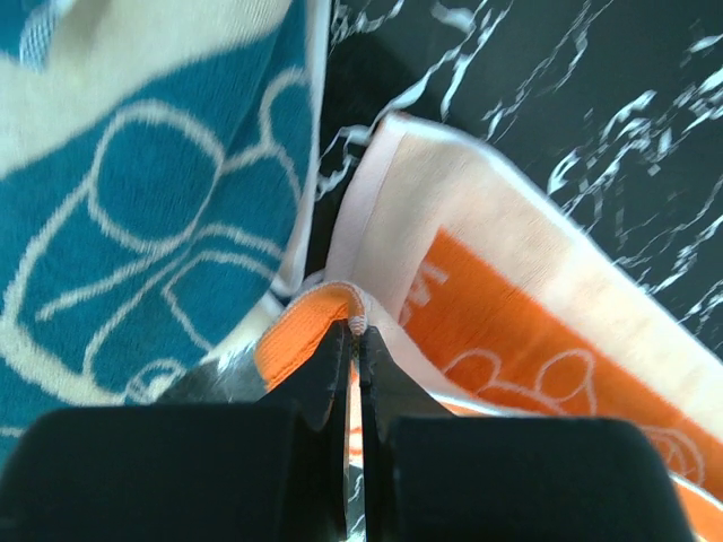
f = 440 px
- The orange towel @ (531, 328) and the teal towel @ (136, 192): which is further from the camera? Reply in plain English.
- Depth comparison of the orange towel @ (531, 328) and the teal towel @ (136, 192): the farther is the orange towel.
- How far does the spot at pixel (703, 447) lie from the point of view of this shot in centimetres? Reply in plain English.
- Relative to the camera, the spot at pixel (703, 447) sits at a depth of 39.1 cm.
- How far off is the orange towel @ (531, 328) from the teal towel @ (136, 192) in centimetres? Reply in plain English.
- The teal towel @ (136, 192) and the orange towel @ (531, 328) sit about 25.4 cm from each other.
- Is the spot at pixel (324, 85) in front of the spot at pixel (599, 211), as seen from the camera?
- yep
